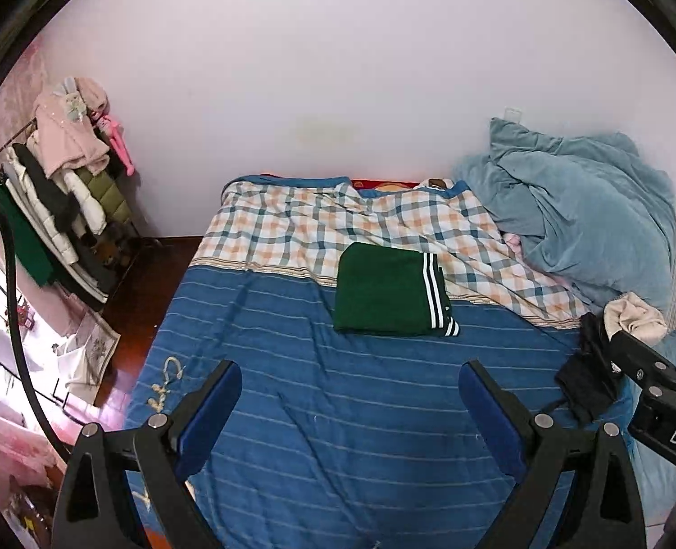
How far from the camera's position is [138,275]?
149.3 cm

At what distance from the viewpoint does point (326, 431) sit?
569mm

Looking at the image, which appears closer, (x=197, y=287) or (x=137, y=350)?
(x=197, y=287)

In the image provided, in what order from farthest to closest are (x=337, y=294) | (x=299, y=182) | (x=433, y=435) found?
(x=299, y=182) > (x=337, y=294) > (x=433, y=435)

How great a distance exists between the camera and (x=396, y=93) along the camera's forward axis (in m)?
0.871

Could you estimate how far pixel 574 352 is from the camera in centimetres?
59.7

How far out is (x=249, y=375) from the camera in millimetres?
668

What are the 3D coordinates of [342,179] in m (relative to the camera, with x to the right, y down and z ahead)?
(0.017, -0.405, 1.116)

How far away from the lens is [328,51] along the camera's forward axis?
30.21 inches

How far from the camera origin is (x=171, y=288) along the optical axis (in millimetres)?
1402

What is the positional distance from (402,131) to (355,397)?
98.2 centimetres

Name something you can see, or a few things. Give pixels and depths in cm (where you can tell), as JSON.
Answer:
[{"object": "black cable", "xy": [13, 314]}, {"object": "dark garment", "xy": [589, 373]}, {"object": "folded green garment", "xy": [382, 289], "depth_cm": 75.7}, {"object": "rumpled teal blanket", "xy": [585, 229]}, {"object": "blue striped bedcover", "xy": [346, 427], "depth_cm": 57.3}, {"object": "cream cloth", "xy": [634, 321]}]

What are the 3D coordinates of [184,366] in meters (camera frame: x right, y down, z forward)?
(-0.447, 0.262, 0.673)

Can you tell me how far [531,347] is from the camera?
0.641m

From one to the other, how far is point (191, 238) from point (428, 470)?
177.1cm

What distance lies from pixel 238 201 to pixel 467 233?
0.906 metres

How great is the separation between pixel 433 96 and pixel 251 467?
1.322 meters

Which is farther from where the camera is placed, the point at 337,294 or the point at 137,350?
the point at 137,350
